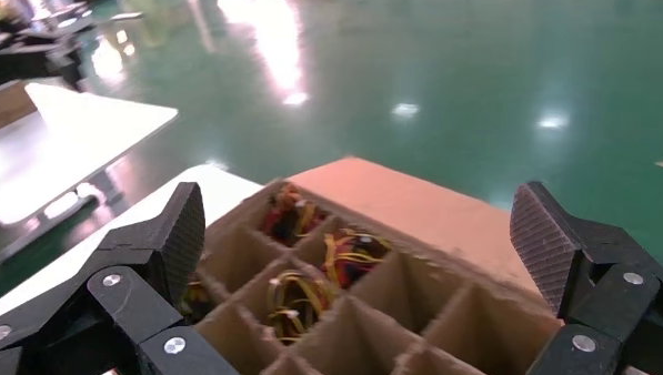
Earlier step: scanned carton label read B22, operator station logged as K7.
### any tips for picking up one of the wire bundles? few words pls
Grip gently, don't snag loose wires.

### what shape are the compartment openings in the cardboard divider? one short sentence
They're four-sided, roughly square cells.

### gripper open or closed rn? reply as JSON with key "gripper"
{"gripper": "open"}

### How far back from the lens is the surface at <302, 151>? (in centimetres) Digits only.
269.2

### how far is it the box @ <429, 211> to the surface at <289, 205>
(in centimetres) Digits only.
17.2

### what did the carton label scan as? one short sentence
The carton label scanned as B22.

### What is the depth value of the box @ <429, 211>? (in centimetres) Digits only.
59.9

